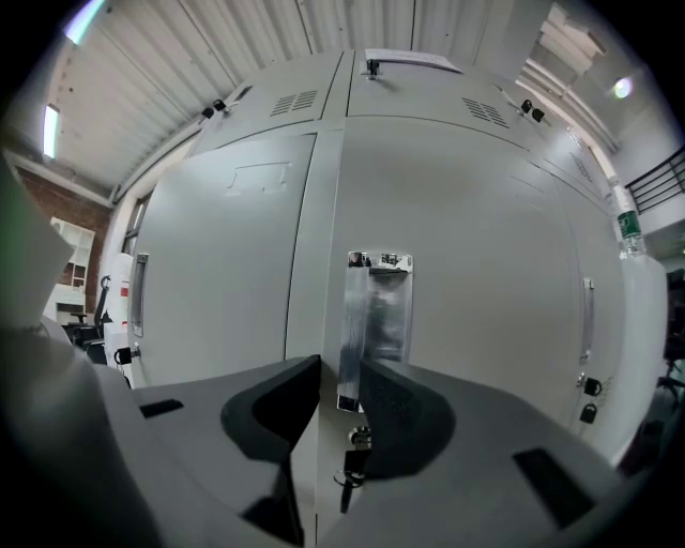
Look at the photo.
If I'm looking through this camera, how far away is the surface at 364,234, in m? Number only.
0.119
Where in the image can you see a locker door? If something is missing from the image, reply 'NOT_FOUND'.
482,300
